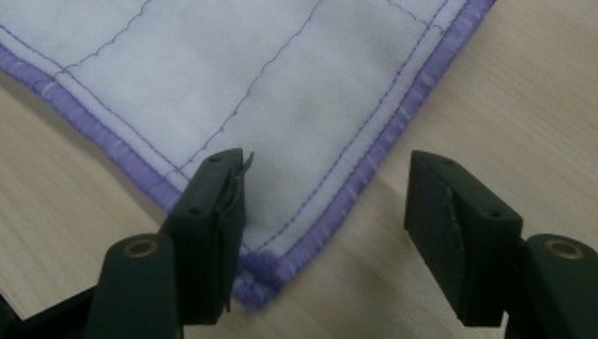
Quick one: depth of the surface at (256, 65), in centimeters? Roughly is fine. Maybe 13cm.
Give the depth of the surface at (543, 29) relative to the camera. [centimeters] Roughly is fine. About 14cm from the camera.
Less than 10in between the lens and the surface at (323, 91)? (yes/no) Yes
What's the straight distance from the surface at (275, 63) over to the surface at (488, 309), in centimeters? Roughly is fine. My estimate is 9cm.
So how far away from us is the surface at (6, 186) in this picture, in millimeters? The camera is 111mm from the surface at (6, 186).
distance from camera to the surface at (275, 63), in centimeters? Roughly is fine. It's roughly 13cm from the lens.
